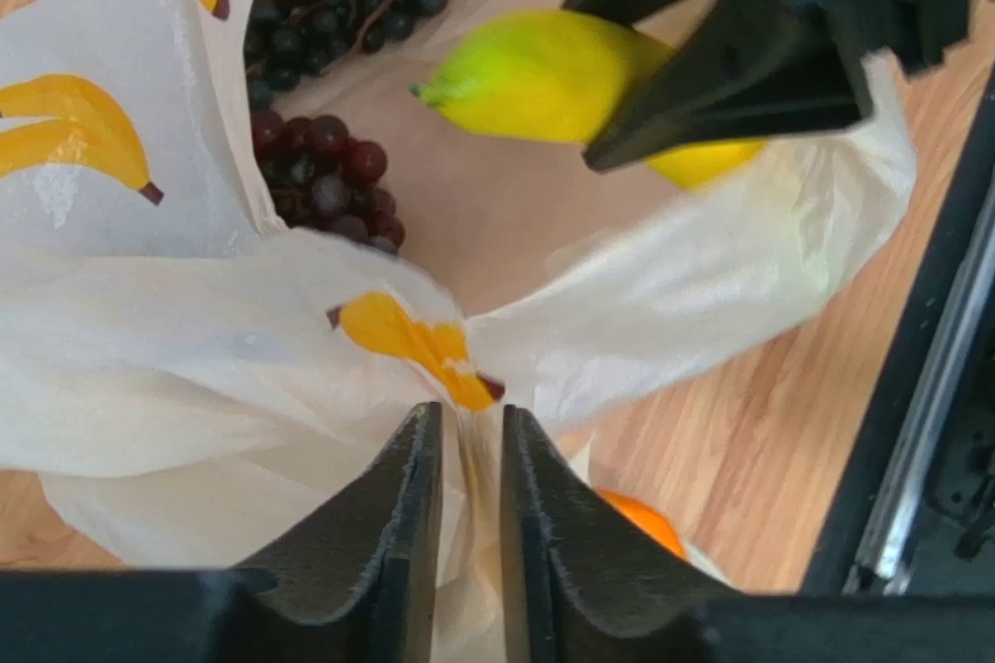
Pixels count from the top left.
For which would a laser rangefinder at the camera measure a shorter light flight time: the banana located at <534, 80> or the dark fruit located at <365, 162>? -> the banana
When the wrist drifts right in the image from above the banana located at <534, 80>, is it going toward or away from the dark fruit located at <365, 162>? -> away from
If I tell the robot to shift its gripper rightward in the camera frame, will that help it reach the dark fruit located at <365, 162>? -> no
